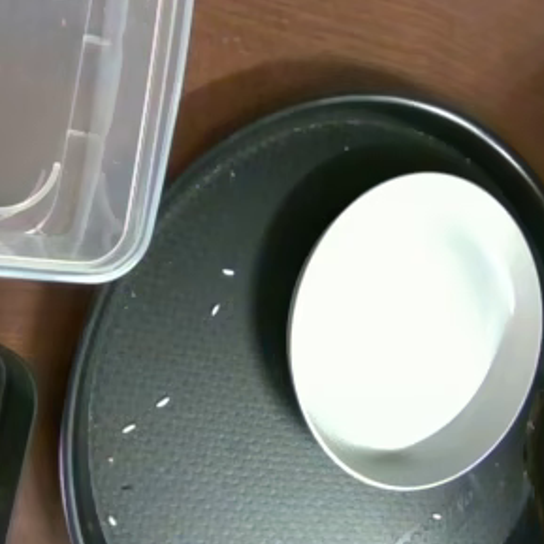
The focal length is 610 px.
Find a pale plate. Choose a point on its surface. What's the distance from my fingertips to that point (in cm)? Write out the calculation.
Where the fingertips would meet: at (228, 428), depth ≈ 9.5 cm
Pale plate: at (415, 330), depth ≈ 38.0 cm
Forward = object depth - fingertip depth = 38.0 - 9.5 = 28.5 cm
Right of the fingertips ≈ 11.3 cm
Down from the fingertips ≈ 4.0 cm
Straight-line distance = √(forward² + right² + down²) = √(28.5² + 11.3² + 4.0²) = 30.9 cm
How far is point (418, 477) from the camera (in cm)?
36.5
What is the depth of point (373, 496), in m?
0.37
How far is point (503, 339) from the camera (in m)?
0.40
